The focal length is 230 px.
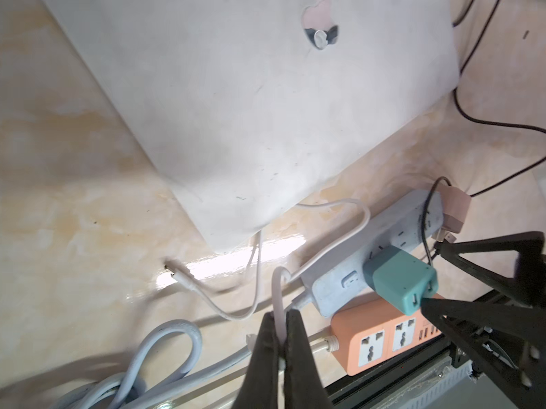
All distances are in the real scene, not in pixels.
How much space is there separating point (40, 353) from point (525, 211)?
25.04 inches

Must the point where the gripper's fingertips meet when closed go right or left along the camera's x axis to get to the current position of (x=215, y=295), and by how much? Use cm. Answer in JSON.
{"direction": "left", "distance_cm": 5.0}

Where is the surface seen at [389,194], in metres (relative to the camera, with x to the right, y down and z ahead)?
(0.129, -0.011, 0.250)

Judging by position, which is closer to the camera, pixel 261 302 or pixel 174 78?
pixel 174 78

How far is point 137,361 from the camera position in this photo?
0.160m

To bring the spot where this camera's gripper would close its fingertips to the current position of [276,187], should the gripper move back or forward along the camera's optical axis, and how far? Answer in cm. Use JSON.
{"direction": "forward", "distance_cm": 8.4}

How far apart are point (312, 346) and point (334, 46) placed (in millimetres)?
263

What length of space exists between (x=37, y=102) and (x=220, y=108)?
3.90 inches

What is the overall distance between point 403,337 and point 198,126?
0.299 meters

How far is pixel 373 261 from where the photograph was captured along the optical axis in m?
0.215

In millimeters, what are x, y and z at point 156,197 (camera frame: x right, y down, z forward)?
(-81, -5, 161)

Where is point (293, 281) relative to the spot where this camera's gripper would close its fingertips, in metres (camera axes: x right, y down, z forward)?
(0.018, 0.022, 0.127)

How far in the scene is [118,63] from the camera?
12.9cm

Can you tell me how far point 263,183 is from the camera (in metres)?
0.176

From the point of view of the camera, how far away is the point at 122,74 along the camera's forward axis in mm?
131

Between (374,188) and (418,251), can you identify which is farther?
(418,251)

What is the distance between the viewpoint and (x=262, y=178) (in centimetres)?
17.4

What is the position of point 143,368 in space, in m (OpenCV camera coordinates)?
(-0.101, 0.120, 0.184)

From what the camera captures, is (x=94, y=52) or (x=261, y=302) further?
(x=261, y=302)

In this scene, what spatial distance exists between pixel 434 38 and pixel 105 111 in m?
0.285

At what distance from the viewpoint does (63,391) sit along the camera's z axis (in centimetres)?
16.5

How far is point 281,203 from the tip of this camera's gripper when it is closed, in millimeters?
101

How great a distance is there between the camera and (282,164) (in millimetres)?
178

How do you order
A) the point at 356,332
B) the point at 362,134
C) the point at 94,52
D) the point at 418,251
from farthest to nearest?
the point at 418,251 → the point at 356,332 → the point at 362,134 → the point at 94,52

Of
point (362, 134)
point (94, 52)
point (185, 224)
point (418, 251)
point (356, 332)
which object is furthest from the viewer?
point (418, 251)

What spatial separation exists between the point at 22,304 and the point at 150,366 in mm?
94

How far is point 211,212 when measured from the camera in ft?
0.543
